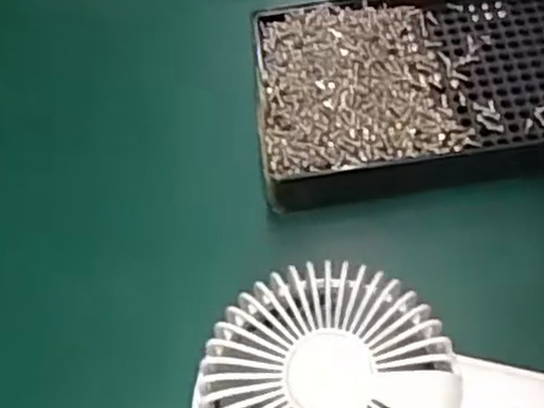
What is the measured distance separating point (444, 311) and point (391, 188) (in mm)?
67

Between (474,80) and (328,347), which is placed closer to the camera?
(328,347)

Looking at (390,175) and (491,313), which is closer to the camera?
(390,175)

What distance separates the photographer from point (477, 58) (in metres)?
0.307

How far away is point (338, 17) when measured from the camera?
0.315m

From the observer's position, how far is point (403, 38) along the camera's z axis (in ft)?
1.032

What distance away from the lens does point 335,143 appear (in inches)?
11.28

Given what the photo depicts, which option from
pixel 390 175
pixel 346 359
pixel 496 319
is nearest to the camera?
pixel 346 359

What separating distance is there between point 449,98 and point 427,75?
0.015 m

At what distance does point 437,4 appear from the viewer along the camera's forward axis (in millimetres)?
322

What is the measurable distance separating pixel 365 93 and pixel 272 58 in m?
0.043

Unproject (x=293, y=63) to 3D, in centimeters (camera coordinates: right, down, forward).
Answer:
(0.9, -5.8, 30.4)

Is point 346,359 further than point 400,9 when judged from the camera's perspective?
No

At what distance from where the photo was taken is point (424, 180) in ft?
0.939

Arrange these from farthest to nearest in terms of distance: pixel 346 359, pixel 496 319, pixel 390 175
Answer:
pixel 496 319
pixel 390 175
pixel 346 359

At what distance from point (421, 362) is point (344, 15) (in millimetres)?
158

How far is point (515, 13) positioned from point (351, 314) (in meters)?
0.168

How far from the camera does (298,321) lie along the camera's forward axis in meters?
0.232

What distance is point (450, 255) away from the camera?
316 millimetres

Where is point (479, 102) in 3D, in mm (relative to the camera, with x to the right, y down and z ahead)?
(85, -42, 297)

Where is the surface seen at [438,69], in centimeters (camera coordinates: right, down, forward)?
(7.1, -5.7, 30.7)

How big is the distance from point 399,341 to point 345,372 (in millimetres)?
19

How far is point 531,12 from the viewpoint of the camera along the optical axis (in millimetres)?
318
